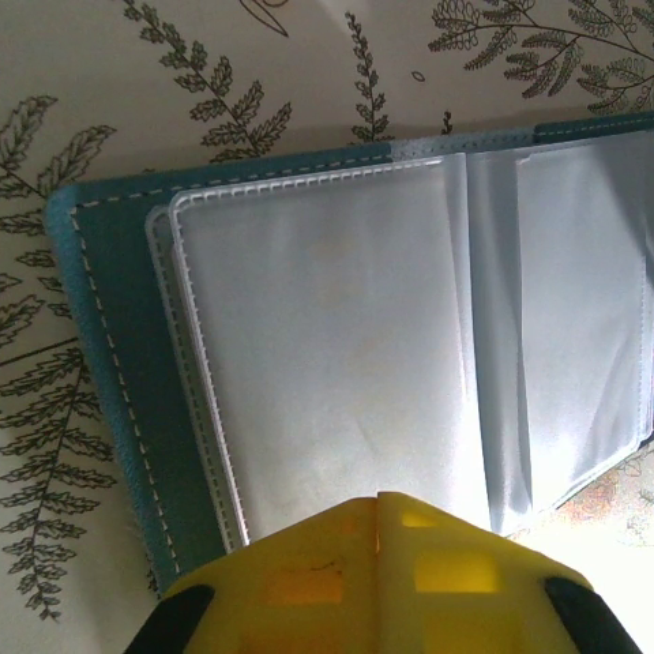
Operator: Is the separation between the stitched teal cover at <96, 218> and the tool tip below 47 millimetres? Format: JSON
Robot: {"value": false}
